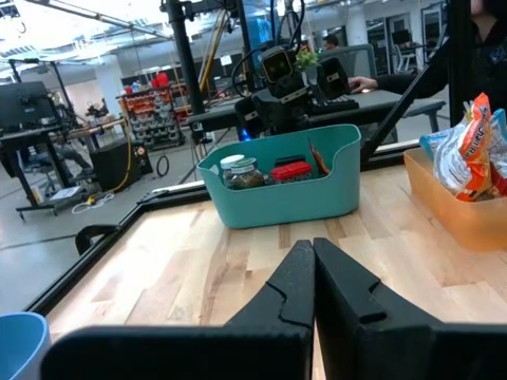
A snug case is made for the jar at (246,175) and another for the teal bin at (319,198). Which case should the gripper reach for to store the jar, the smaller box or the bigger box? Answer in JSON.

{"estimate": "the smaller box"}

Which word should not go in the gap of 'in real life, the jar is ___ than the teal bin at (319,198)', smaller or bigger? Answer in JSON.

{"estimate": "bigger"}

